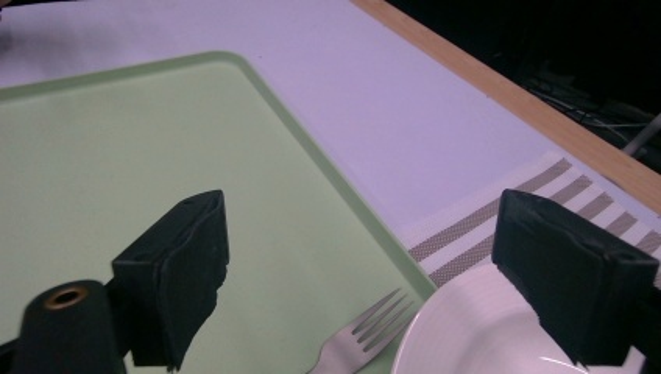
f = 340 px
Is it the case that pixel (392, 217) is closer to the camera than pixel (169, 279)?
Answer: no
From where this photo was taken, how far away is pixel (267, 265)? Answer in centimetres.
Answer: 23.1 centimeters
Does the camera see pixel (650, 265) at a greater distance than pixel (320, 270)?
Answer: no
What is the depth value of pixel (17, 127)? Answer in centimetres.
Answer: 29.0 centimeters
